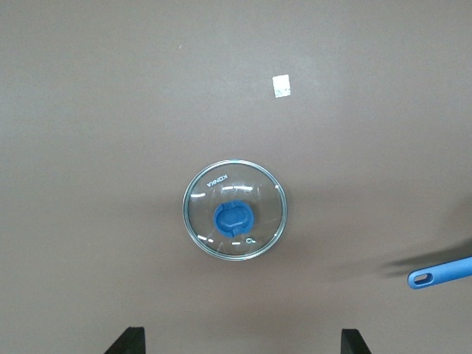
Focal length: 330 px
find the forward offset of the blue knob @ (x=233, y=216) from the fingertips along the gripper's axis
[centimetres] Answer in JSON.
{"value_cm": 34}
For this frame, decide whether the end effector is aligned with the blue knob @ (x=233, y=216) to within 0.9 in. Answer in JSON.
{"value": false}
